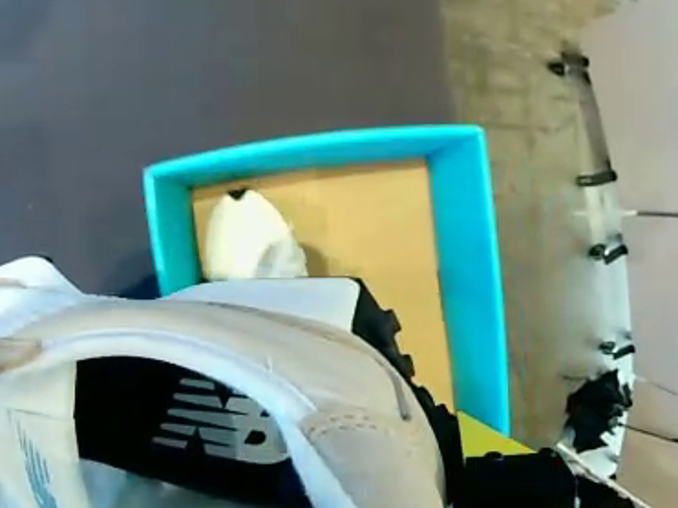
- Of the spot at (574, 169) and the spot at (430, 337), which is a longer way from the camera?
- the spot at (574, 169)
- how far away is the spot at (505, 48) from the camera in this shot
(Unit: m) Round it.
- Estimated at 1.3 meters.
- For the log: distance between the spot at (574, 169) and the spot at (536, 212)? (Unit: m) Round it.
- Best guess: 0.3 meters.
